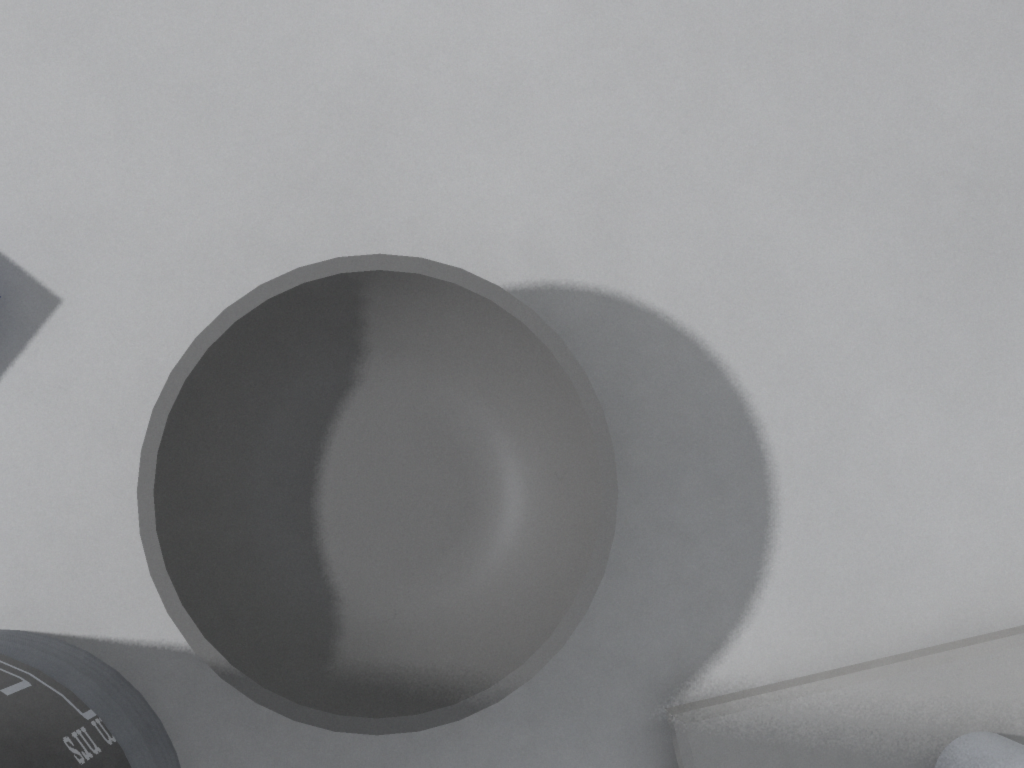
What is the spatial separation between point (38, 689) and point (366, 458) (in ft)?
0.267

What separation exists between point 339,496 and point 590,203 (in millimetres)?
77

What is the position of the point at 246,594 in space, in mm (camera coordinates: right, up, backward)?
(-50, -40, -338)

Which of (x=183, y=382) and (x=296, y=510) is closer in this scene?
(x=183, y=382)

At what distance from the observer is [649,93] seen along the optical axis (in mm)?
358

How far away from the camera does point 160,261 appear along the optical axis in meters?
0.353

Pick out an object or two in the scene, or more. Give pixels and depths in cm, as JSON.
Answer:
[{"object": "bowl", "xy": [377, 494], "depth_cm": 34.7}]

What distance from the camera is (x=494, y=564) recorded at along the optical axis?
345mm

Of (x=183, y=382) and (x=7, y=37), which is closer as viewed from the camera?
(x=183, y=382)

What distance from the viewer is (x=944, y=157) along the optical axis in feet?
1.177

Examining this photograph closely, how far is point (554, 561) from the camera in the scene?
1.102ft

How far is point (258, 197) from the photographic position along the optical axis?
35.5cm

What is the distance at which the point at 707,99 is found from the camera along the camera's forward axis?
35.8 cm

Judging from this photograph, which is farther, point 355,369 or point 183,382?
point 355,369

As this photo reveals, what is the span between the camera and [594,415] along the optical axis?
0.324m

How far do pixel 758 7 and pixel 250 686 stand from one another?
0.549ft

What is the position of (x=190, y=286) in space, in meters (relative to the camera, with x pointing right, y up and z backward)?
(-0.064, 0.019, -0.353)
